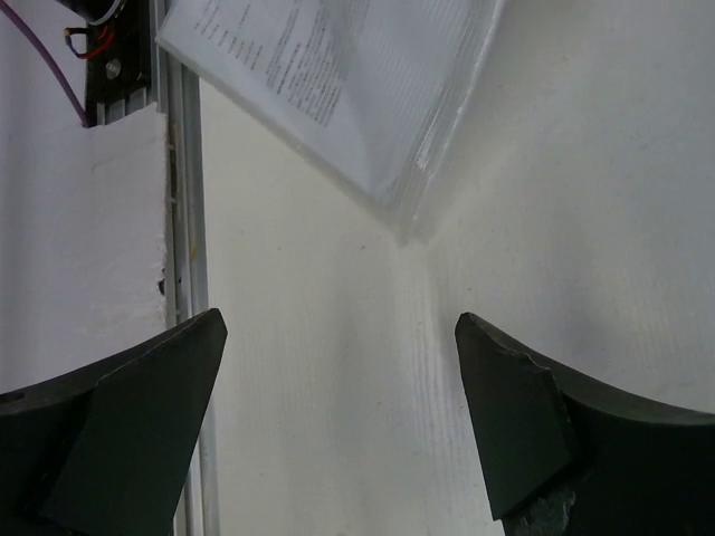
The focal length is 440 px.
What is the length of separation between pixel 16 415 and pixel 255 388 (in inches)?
9.91

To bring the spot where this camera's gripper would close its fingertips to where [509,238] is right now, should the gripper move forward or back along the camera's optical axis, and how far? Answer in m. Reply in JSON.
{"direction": "forward", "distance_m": 0.089}

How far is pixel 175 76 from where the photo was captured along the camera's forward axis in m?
0.388

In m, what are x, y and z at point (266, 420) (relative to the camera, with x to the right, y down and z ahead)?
(-0.063, 0.100, 0.299)

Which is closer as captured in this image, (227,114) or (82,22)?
(227,114)

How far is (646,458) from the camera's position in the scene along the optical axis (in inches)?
2.10

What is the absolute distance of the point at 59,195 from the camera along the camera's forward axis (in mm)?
445

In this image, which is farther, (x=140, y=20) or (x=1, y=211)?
(x=1, y=211)

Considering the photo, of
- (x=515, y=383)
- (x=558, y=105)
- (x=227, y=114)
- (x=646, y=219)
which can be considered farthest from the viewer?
(x=227, y=114)

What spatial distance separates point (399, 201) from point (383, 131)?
0.160 feet

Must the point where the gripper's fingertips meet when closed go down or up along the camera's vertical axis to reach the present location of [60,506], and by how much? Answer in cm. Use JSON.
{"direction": "down", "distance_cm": 2.1}

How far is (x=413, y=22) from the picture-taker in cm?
27.8

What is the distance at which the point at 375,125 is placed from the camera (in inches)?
11.17

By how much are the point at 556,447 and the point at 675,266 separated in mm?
174

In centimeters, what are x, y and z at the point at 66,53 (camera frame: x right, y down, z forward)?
(-31.5, -24.0, 46.8)

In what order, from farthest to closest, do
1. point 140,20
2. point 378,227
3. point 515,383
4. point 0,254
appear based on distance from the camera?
point 0,254, point 140,20, point 378,227, point 515,383

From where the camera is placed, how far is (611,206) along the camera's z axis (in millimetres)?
218

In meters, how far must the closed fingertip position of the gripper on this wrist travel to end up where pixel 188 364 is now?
0.051

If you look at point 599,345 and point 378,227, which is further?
point 378,227

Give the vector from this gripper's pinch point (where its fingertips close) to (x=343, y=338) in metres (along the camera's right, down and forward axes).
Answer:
(-0.003, 0.024, 0.130)

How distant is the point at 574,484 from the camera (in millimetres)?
71

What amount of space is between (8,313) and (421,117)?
48.4cm

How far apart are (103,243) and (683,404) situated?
44.2 centimetres

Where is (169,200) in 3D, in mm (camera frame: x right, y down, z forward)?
(-160, -63, 370)

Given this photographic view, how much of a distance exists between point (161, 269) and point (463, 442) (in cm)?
26.8

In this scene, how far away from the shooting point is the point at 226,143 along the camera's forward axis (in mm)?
343

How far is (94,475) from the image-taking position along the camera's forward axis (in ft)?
0.256
